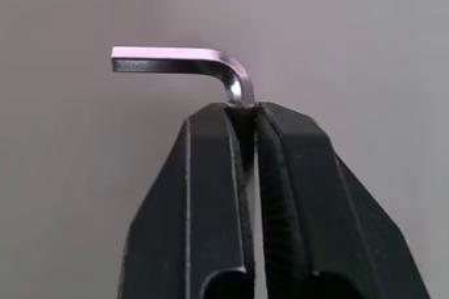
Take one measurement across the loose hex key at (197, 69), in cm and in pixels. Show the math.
True size ≈ 2.6 cm
Edge pixels: (114, 46), (251, 85)
Apparent size = √((251 − 114)² + (85 − 46)²) = 142 px
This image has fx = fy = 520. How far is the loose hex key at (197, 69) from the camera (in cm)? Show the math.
Distance from the camera = focal length × true size / apparent size = 520 × 2.6 / 142 = 9.5 cm
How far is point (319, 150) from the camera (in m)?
0.075
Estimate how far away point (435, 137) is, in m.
0.110
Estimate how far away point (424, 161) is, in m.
0.109
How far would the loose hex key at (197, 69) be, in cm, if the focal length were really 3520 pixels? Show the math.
Distance from the camera = focal length × true size / apparent size = 3520 × 2.6 / 142 = 64.5 cm
